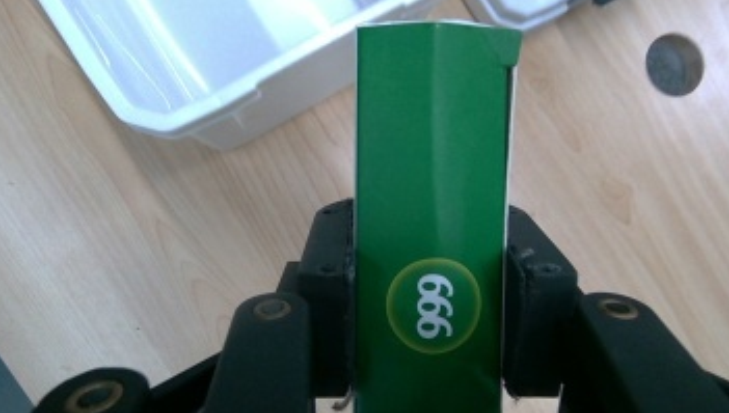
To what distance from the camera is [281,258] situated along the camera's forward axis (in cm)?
30.9

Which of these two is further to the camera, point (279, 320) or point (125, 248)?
point (125, 248)

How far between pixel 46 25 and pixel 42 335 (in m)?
0.201

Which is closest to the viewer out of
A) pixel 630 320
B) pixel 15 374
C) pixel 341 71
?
pixel 630 320

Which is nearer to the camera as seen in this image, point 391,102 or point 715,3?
point 391,102

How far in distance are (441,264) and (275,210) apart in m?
0.241

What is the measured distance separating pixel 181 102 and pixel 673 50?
0.364 metres

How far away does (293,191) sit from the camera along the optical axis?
1.019 ft

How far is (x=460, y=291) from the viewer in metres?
0.080

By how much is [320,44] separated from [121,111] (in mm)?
81

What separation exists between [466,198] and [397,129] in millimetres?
17

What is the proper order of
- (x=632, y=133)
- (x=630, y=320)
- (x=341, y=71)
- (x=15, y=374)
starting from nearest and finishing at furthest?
(x=630, y=320) → (x=341, y=71) → (x=15, y=374) → (x=632, y=133)

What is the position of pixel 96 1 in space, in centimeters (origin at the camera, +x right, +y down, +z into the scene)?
(-17.2, -13.2, 29.7)

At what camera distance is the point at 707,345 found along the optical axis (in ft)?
1.098

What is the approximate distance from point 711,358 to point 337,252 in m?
0.387

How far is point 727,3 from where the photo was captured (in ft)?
1.128

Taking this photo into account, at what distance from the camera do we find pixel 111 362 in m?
0.298

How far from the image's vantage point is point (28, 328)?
29.4 centimetres

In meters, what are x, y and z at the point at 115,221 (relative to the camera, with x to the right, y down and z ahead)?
(-0.163, 0.010, 0.301)

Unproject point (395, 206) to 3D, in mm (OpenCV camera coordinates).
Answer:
(6, 0, 81)

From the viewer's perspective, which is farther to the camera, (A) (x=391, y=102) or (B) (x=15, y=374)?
(B) (x=15, y=374)

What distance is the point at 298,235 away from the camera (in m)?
0.310

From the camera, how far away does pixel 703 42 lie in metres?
0.341
